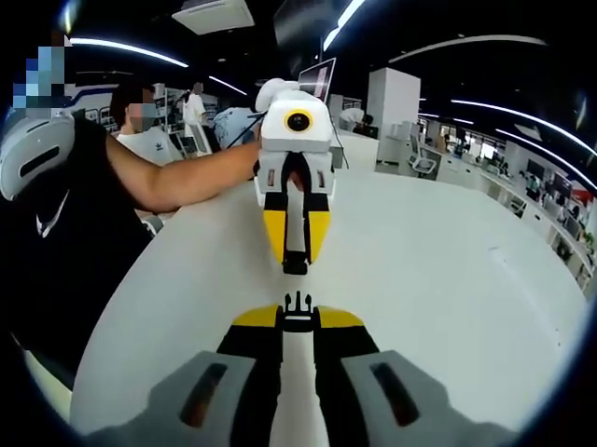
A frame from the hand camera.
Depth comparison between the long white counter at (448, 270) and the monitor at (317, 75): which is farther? the monitor
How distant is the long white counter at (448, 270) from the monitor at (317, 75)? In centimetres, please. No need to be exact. about 86 centimeters
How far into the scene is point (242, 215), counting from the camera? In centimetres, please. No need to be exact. about 31 centimeters
